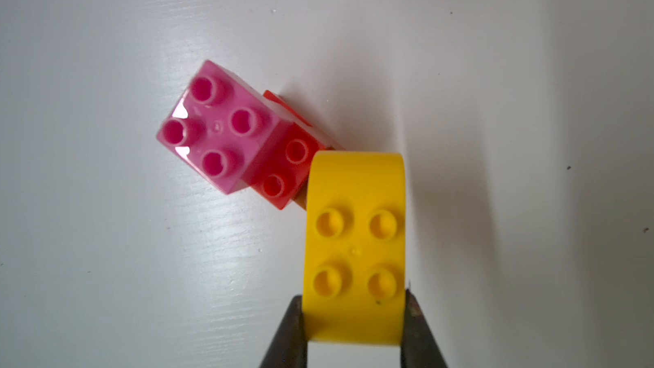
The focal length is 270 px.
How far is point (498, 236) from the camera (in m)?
0.168
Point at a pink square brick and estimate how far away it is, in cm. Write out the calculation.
Location: (220, 130)
Edge pixels: (196, 169), (251, 89)
Span in the image = sqrt((251 - 196)^2 + (169 - 89)^2) = 97 px
Real span: about 3.5 cm
Depth = focal length * real span / span in the image = 270 * 3.5 / 97 = 9.7 cm
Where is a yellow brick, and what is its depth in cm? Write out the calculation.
Location: (356, 237)
Edge pixels: (305, 244), (405, 249)
Span in the image = sqrt((405 - 305)^2 + (249 - 244)^2) = 100 px
Real span: about 3.1 cm
Depth = focal length * real span / span in the image = 270 * 3.1 / 100 = 8.4 cm
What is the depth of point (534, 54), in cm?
16.0
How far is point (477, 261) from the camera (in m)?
0.170
